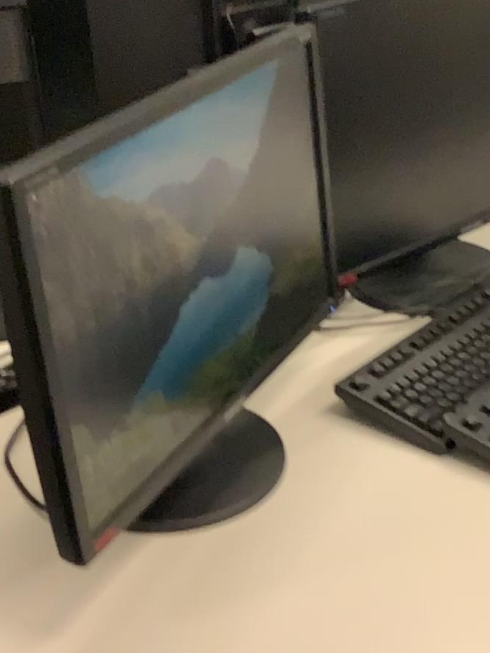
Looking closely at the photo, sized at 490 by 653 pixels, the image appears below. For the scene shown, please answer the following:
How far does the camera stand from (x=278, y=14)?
176 cm

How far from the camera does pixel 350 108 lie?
1.45 meters

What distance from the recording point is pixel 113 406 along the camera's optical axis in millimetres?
1076

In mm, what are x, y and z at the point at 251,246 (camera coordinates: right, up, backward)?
(7, 88, -1289)

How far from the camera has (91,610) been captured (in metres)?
1.12

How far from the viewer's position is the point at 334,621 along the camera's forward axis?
3.56 ft

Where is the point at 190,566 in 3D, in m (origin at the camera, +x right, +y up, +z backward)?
(-0.05, -0.23, -1.16)

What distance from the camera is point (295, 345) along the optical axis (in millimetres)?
1463

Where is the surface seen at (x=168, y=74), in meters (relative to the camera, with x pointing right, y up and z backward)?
(-0.11, 0.38, -1.74)

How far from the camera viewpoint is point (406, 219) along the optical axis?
1.55m

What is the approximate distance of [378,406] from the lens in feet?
4.44

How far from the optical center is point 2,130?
162 cm
